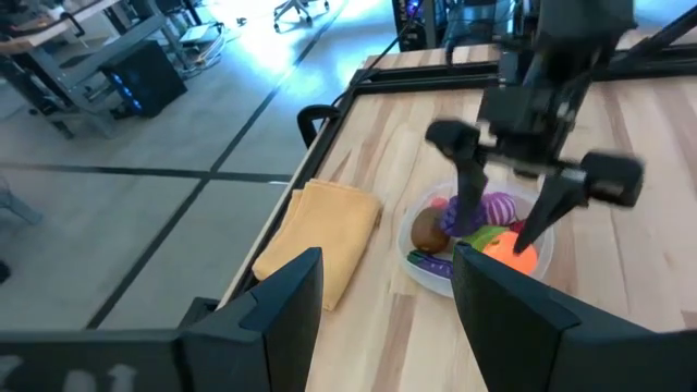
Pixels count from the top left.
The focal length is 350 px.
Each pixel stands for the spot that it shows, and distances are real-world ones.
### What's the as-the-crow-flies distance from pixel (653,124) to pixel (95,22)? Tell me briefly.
Best guess: 13.8 ft.

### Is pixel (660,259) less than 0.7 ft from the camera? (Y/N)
N.

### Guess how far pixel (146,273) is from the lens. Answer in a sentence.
I'd say 5.8 ft.

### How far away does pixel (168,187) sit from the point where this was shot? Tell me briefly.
Depth: 7.5 ft.

